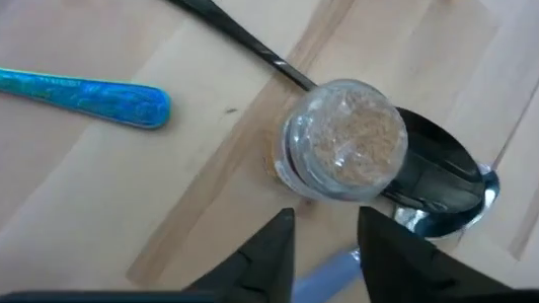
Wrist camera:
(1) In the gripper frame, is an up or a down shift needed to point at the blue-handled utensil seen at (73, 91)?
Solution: Go up.
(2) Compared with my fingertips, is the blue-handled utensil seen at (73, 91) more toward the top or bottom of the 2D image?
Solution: The blue-handled utensil seen at (73, 91) is nearer the top of the 2D image than the fingertips.
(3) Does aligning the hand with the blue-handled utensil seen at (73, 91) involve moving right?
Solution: No
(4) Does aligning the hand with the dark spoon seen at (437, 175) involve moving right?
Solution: Yes
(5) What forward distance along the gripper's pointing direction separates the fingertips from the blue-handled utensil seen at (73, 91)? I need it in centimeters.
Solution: About 2.7cm.
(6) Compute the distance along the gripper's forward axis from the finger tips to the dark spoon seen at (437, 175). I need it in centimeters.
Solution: Around 4.2cm to go.
